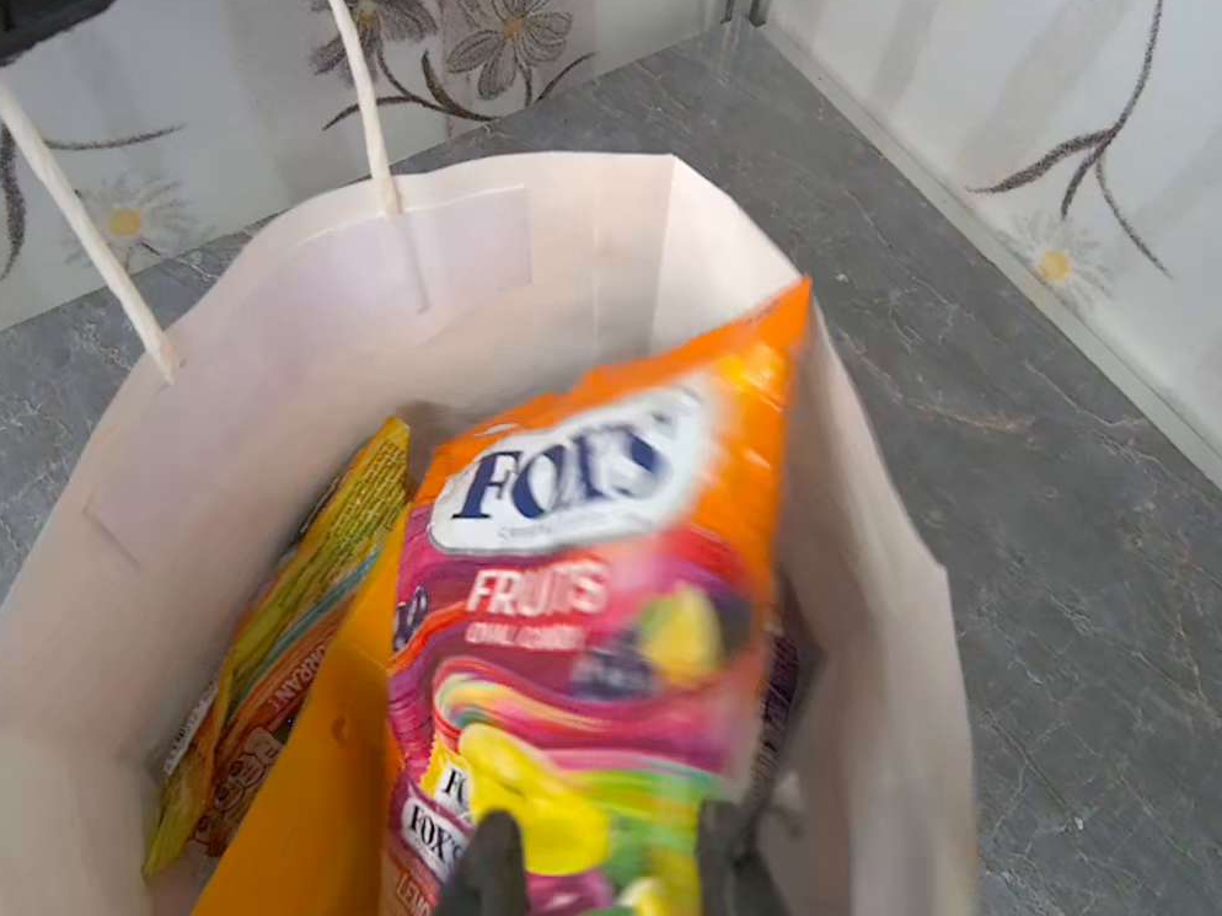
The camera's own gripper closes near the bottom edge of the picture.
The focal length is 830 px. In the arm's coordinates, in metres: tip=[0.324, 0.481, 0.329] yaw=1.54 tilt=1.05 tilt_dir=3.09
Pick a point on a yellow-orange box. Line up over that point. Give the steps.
Yellow-orange box: at (273, 904)
Where the gripper would land: (582, 906)
Gap right in the picture ≈ -0.075 m
Gap up in the picture ≈ 0.005 m
Picture right, in the arm's axes = (cos(yaw), sin(yaw)) = (cos(1.54), sin(1.54)) = (0.031, 1.000)
Picture up, in the arm's axes = (-sin(yaw), cos(yaw)) = (-1.000, 0.031)
Move = gap right × picture right + gap up × picture up = -0.075 × (0.031, 1.000) + 0.005 × (-1.000, 0.031) = (-0.007, -0.075) m
New position = tip + move = (0.324, 0.481) + (-0.007, -0.075) = (0.317, 0.406) m
Length of the move = √((-0.007)² + (-0.075)²) = 0.075 m
Lined up before the move (within 0.02 m)? 0.075 ≥ 0.02, so no
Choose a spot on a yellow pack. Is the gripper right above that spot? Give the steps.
Yellow pack: at (295, 610)
Where the gripper would land: (582, 906)
Gap right in the picture ≈ -0.082 m
Gap up in the picture ≈ 0.075 m
Picture right, in the arm's axes = (cos(yaw), sin(yaw)) = (cos(1.54), sin(1.54)) = (0.031, 1.000)
Picture up, in the arm's axes = (-sin(yaw), cos(yaw)) = (-1.000, 0.031)
Move = gap right × picture right + gap up × picture up = -0.082 × (0.031, 1.000) + 0.075 × (-1.000, 0.031) = (-0.078, -0.080) m
New position = tip + move = (0.324, 0.481) + (-0.078, -0.080) = (0.246, 0.401) m
Length of the move = √((-0.078)² + (-0.080)²) = 0.112 m
Lined up (within 0.02 m)? 0.112 ≥ 0.02, so no
